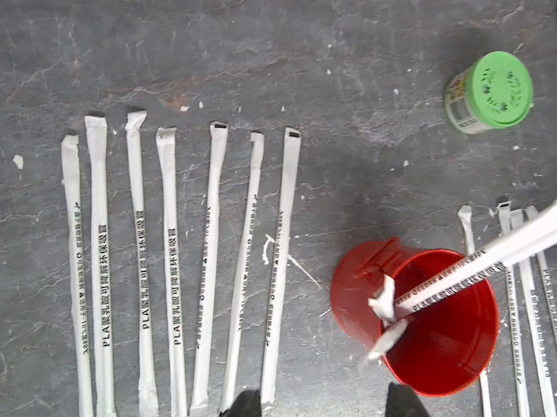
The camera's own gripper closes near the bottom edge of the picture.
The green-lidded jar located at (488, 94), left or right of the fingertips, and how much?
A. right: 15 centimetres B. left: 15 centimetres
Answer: A
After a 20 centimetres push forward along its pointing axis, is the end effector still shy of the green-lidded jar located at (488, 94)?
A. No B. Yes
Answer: B
